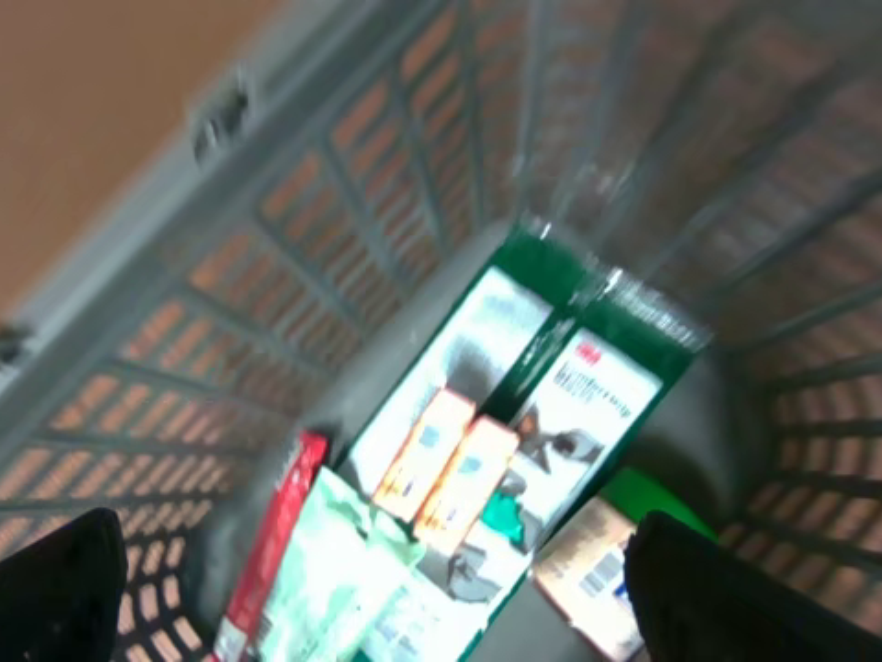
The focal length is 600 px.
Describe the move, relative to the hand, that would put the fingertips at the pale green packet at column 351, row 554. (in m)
left 0.010 metres, down 0.202 metres and forward 0.189 metres
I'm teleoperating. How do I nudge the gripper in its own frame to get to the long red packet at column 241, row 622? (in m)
left 0.077 metres, down 0.244 metres and forward 0.175 metres
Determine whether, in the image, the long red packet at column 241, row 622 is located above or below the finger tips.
below
